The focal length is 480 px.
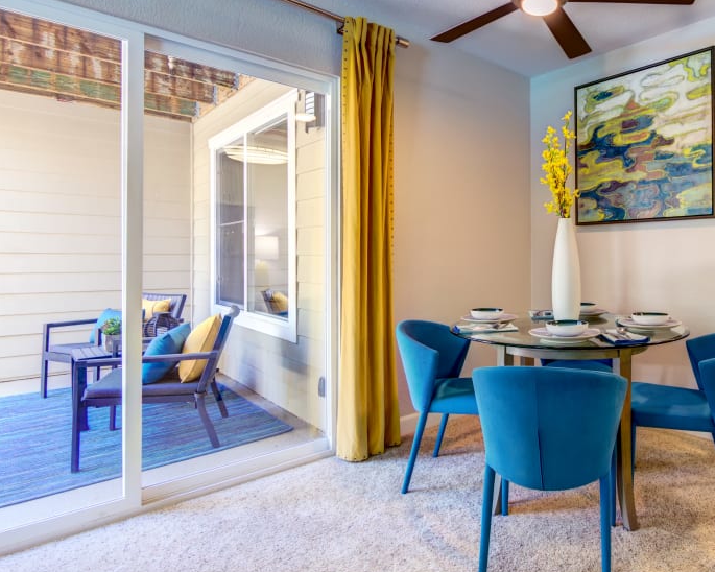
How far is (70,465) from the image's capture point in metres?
2.68

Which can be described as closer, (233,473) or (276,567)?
(276,567)

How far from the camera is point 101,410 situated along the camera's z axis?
328 centimetres

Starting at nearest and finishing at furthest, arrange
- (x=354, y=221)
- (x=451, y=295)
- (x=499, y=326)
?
1. (x=499, y=326)
2. (x=354, y=221)
3. (x=451, y=295)

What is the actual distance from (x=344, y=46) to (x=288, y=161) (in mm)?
864

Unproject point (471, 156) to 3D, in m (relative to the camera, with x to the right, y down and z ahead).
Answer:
(0.82, -0.92, 3.29)

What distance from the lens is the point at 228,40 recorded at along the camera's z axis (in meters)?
2.36

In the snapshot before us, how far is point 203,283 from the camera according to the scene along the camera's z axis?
3573 mm

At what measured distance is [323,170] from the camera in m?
2.89

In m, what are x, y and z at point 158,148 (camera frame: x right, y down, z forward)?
(-1.13, -0.80, 2.94)

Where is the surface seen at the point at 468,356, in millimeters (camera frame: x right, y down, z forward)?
(806, 502, 3328)

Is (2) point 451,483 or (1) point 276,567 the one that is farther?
(2) point 451,483

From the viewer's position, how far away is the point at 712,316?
265cm

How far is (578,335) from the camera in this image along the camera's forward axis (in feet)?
5.99

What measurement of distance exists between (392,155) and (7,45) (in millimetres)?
1984

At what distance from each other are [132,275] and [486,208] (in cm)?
233

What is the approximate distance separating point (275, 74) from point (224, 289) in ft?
5.70

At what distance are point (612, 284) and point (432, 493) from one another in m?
2.02

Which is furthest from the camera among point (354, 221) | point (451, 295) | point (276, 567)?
point (451, 295)

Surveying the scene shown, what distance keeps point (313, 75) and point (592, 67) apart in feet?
6.74

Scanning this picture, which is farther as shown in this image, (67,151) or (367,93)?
(67,151)

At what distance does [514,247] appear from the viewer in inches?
142

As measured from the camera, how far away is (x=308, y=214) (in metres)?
3.01
